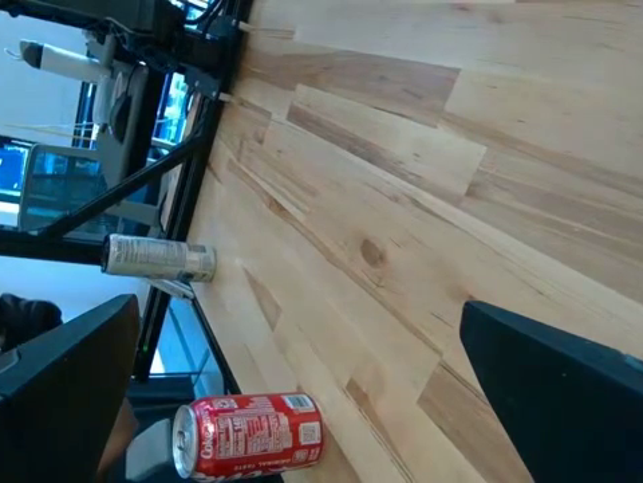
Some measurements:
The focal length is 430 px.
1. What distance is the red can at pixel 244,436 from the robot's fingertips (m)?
About 0.275 metres.
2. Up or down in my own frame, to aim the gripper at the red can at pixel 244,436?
Down.
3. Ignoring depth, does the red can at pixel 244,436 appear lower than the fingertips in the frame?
Yes.
